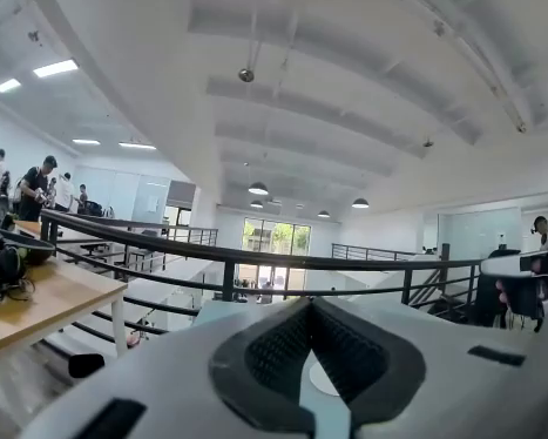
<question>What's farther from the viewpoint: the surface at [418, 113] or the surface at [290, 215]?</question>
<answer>The surface at [290, 215].</answer>
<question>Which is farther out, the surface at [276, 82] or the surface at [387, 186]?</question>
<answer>The surface at [387, 186].</answer>
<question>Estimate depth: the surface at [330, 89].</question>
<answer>2.60 m.</answer>
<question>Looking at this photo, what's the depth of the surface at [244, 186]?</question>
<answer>6.74 m.</answer>
